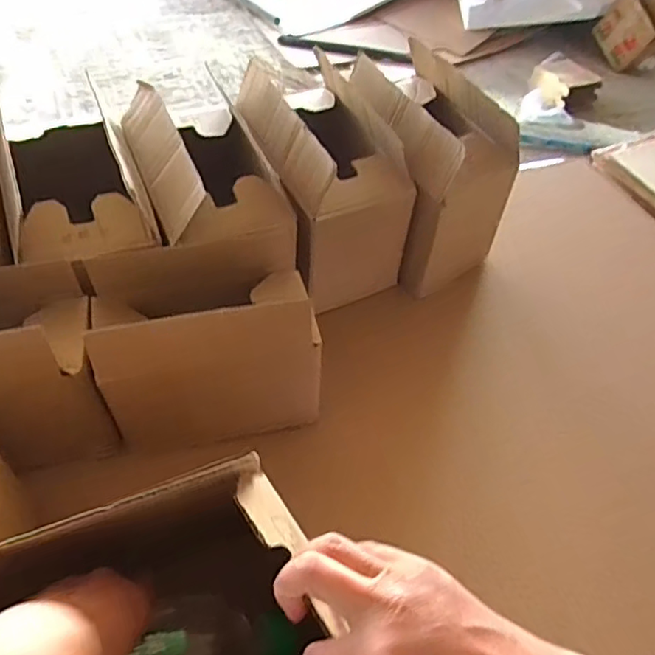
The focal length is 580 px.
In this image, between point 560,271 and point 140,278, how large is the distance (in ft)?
2.886

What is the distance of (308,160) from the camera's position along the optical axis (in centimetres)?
60.2

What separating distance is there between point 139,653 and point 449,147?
20.59 inches

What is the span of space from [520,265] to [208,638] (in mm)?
1069

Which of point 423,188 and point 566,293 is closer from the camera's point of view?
point 423,188

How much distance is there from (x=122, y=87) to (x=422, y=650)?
2613mm

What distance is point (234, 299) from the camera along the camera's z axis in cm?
60.1

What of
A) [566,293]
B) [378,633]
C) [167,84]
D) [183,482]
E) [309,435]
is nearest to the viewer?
[378,633]

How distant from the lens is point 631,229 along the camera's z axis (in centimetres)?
95.9

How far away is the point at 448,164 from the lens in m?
0.617

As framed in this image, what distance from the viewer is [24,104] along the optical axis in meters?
2.344

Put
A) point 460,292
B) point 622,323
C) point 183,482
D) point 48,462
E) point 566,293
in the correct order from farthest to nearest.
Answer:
1. point 566,293
2. point 622,323
3. point 460,292
4. point 48,462
5. point 183,482

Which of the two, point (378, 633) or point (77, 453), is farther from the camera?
point (77, 453)

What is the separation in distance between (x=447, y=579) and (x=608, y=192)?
0.884m

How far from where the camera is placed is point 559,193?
1097mm

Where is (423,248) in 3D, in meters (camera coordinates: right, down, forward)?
(0.115, -0.094, 0.700)

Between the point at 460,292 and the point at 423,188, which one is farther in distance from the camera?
the point at 460,292

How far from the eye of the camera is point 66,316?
0.533m

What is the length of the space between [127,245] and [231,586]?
0.332 meters

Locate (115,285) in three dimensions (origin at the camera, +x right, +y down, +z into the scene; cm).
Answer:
(-20.5, -4.0, 56.5)

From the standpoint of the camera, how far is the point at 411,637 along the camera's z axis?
250 mm

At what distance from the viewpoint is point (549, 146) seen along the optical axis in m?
2.420

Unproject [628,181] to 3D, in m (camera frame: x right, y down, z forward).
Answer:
(0.502, -0.244, 0.973)
